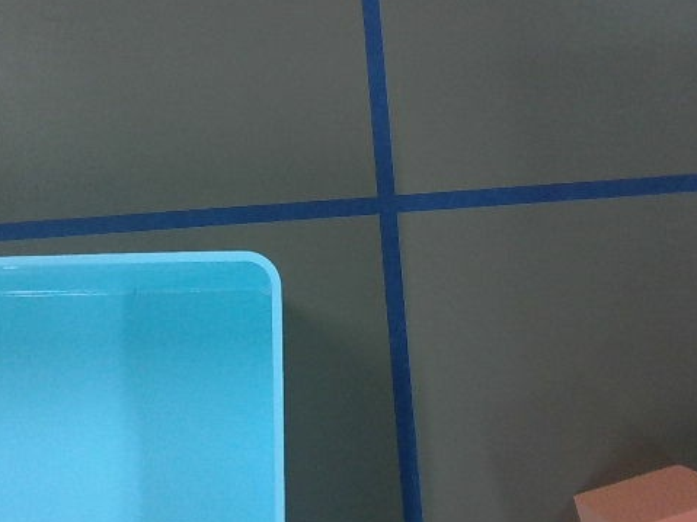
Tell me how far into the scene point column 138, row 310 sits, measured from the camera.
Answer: 37.9 cm
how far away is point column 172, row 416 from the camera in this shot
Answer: 37.5 cm
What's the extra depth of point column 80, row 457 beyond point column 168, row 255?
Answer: 8.9 cm
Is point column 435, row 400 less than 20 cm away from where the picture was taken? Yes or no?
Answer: No
